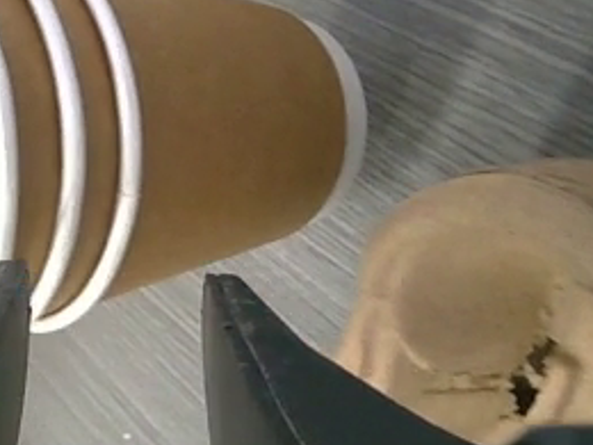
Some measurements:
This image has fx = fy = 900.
**Question:** Depth estimate for point (30, 135), please. A rough figure will do.
**Answer:** 6 inches

**Question:** How far are point (267, 222) and point (30, 135) from each other? A rough figure will do.
**Answer:** 3 inches

**Question:** Looking at this photo, what's the depth of point (67, 231)? A rough figure will do.
**Answer:** 6 inches

**Question:** Which of point (539, 370) or point (480, 245) is the shorter distance from the camera?
**Answer:** Point (480, 245)

**Question:** How far is it from point (539, 370) over to point (67, 231)? A rough figure will do.
**Answer:** 4 inches

**Question:** What's the distance from my viewpoint to point (272, 170)? A rough figure will do.
**Answer:** 8 inches

**Question:** Can you estimate how far point (272, 170) is from point (480, 245)? A rough figure will do.
**Answer:** 2 inches

**Question:** How far does point (267, 222) lie from the point of view of this shot? A rough figure will do.
**Answer:** 8 inches

